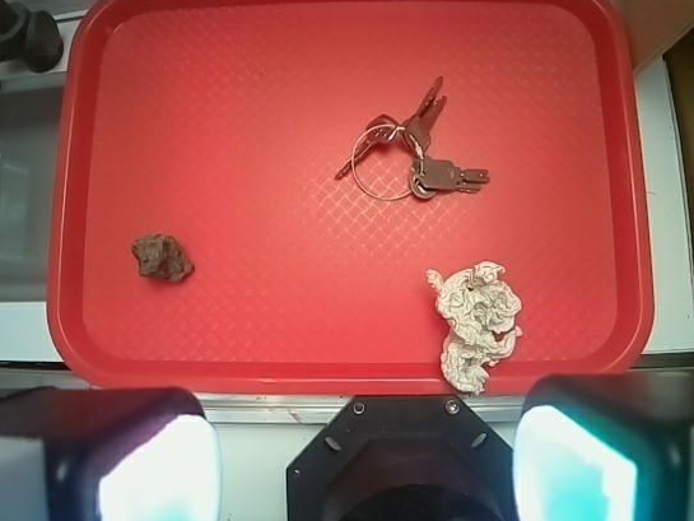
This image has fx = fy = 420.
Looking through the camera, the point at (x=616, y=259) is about 287mm away.
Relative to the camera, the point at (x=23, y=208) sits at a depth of 321mm.
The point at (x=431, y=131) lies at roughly 303mm from the camera.
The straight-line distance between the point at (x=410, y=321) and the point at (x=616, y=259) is 152mm.
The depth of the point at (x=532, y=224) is 293mm.
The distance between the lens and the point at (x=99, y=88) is 319mm.
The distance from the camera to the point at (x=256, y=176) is 307mm.
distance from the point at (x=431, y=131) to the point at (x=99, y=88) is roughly 259mm
